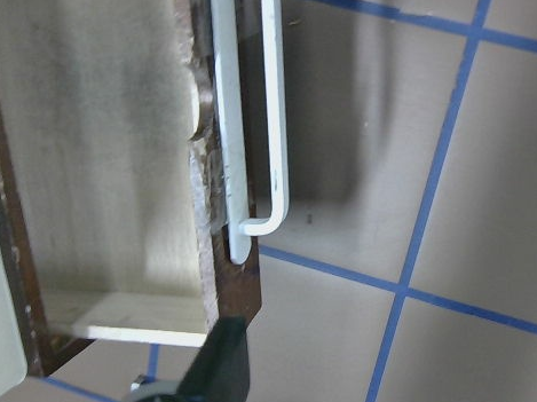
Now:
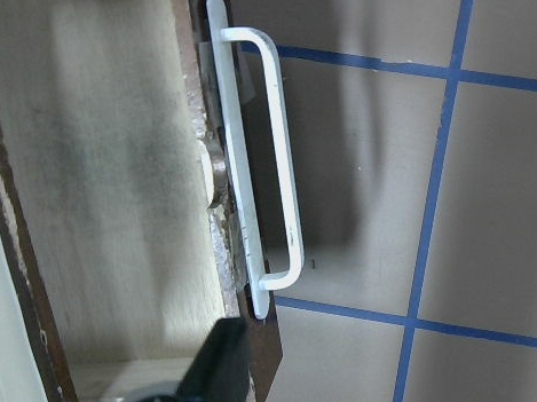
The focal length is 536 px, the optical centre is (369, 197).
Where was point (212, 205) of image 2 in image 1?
[193, 138]
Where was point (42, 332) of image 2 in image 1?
[14, 249]
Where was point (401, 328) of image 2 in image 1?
[391, 294]
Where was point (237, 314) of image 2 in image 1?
[210, 256]
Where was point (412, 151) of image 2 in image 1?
[423, 112]
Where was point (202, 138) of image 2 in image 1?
[187, 64]
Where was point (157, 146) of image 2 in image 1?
[152, 74]
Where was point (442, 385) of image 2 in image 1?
[428, 357]
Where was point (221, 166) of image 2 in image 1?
[208, 98]
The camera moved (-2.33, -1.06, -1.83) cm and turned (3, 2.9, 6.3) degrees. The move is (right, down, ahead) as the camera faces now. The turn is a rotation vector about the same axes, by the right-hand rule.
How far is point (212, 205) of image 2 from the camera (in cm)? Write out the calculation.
Match in image 1: (193, 138)
Lens distortion: small
With the camera's turn undone = (193, 138) rotated by (-3, -2.9, -6.3) degrees = (159, 187)
Disparity in x = 159 - 212 = -53 px
Pixels from centre = 159 - 369 = -210 px
Depth = (focal length * move right - pixels from centre * move ahead) / disparity = (536 * (-2.33) - (-210) * (-1.83)) / (-53) = (-1248.88 - 384.3) / (-53) = -1633.18 / (-53) = 30.8 cm
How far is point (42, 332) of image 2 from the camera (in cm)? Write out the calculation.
Match in image 1: (14, 249)
Lens distortion: small
With the camera's turn undone = (14, 249) rotated by (-3, -2.9, -6.3) degrees = (-20, 322)
Disparity in x = -20 - 42 = -62 px
Pixels from centre = -20 - 369 = -389 px
Depth = (focal length * move right - pixels from centre * move ahead) / disparity = (536 * (-2.33) - (-389) * (-1.83)) / (-62) = (-1248.88 - 711.87) / (-62) = -1960.75 / (-62) = 31.6 cm
